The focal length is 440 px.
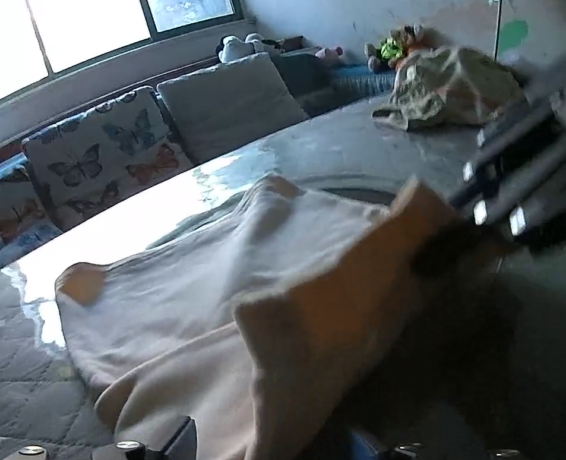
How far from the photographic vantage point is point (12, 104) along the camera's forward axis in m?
2.114

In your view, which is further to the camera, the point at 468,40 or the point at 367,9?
the point at 367,9

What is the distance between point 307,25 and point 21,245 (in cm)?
205.1

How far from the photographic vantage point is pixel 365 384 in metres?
0.208

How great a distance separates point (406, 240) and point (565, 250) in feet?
0.521

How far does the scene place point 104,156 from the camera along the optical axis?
66.68 inches

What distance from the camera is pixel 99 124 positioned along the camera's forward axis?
1.688 meters

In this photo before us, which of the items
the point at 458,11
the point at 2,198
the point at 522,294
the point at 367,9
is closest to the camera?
the point at 522,294

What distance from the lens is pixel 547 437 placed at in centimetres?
15.2

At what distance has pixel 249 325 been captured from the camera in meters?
0.167

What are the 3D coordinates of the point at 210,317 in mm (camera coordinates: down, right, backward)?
(57, -48, -282)

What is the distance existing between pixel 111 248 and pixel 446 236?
14.49 inches

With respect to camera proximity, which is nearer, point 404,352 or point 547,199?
point 547,199

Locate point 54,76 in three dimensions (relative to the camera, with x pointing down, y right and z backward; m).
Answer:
(-1.003, -1.359, -2.332)

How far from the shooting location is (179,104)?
74.33 inches

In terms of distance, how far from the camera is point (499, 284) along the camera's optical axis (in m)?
0.255

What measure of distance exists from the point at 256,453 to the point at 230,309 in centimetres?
14.3

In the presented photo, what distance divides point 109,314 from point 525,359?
28.9 cm

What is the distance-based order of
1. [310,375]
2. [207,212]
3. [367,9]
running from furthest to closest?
[367,9]
[207,212]
[310,375]

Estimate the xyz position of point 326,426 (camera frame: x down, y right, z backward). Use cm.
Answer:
(9.0, 2.1, -18.9)

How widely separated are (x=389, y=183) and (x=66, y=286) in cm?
32.2

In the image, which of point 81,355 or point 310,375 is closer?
point 310,375

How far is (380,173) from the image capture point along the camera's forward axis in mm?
467
